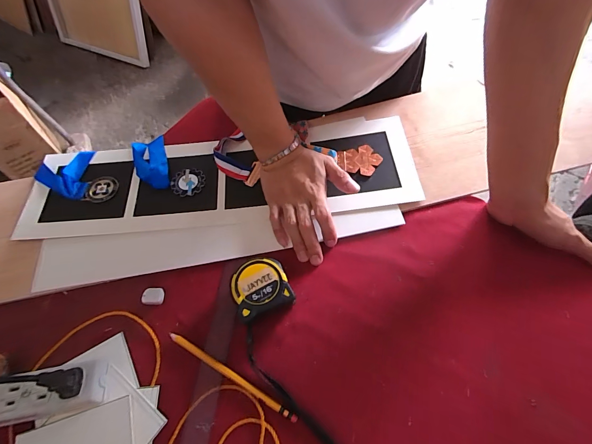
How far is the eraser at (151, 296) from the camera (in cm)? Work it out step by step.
Opposite edges: (141, 296), (164, 296)
True size parallel to the image plane ≈ 2.9 cm
Apparent size = 164 - 141 = 23 px
Focal length ≈ 320 px
Depth = focal length · true size / apparent size = 320 · 2.9 / 23 = 40.3 cm
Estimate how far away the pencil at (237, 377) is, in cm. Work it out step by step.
Opposite edges: (170, 333), (297, 420)
True size parallel to the image plane ≈ 16.5 cm
Apparent size = √((297 - 170)² + (420 - 333)²) = 154 px
Depth = focal length · true size / apparent size = 320 · 16.5 / 154 = 34.3 cm
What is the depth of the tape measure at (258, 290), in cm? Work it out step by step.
Opposite edges: (232, 298), (286, 274)
True size parallel to the image plane ≈ 6.9 cm
Apparent size = √((286 - 232)² + (298 - 274)²) = 59 px
Depth = focal length · true size / apparent size = 320 · 6.9 / 59 = 37.4 cm
